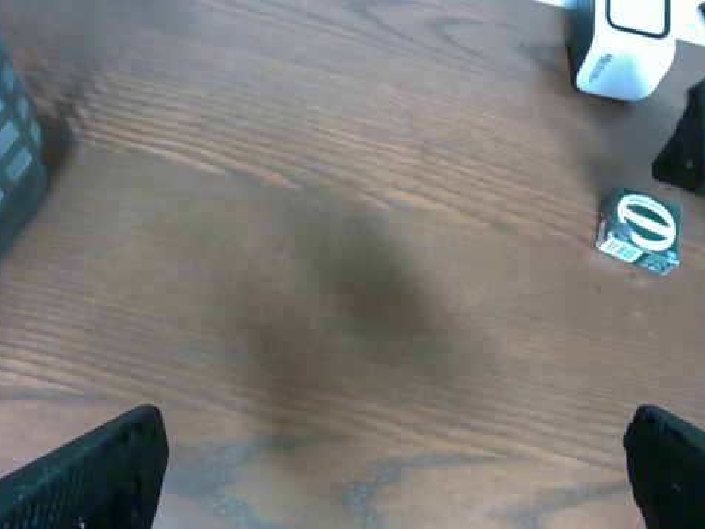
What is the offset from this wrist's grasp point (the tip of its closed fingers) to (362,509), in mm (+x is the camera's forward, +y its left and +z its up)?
(196, 1, -116)

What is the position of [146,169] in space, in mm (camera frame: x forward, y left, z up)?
(383, 159, 73)

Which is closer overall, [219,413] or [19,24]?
[219,413]

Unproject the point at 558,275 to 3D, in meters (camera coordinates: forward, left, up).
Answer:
(0.383, -0.172, -0.009)

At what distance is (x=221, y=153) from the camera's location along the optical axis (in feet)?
1.306

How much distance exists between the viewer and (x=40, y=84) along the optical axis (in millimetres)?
408

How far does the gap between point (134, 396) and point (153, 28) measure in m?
0.336

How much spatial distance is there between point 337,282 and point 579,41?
37.4 cm

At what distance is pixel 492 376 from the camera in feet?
1.108

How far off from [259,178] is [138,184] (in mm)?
89

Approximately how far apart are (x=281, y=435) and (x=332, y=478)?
0.042m

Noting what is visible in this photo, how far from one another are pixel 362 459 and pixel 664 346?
26.0 cm

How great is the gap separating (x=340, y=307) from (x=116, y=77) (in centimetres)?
28.0

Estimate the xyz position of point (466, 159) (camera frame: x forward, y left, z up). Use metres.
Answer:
(0.427, -0.104, 0.095)

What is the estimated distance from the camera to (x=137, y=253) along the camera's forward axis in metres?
0.350

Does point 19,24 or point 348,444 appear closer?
point 348,444

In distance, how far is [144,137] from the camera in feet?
1.302

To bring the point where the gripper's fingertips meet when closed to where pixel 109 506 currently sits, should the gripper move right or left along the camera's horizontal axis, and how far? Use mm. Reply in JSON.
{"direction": "left", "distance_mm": 50}

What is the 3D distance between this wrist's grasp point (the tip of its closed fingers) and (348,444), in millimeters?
227

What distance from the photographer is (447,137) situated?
436mm

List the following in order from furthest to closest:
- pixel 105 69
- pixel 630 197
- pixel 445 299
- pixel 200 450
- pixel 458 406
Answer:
pixel 105 69 → pixel 630 197 → pixel 445 299 → pixel 458 406 → pixel 200 450

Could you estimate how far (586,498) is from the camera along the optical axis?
30.6 centimetres

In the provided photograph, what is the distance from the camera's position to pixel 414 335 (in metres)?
0.345

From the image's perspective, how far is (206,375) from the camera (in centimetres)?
31.7

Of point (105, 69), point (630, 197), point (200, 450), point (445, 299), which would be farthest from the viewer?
point (105, 69)

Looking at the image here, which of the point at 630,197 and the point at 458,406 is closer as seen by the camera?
the point at 458,406

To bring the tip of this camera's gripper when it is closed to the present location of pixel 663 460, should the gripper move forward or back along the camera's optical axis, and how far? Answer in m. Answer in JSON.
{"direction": "back", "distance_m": 0.019}
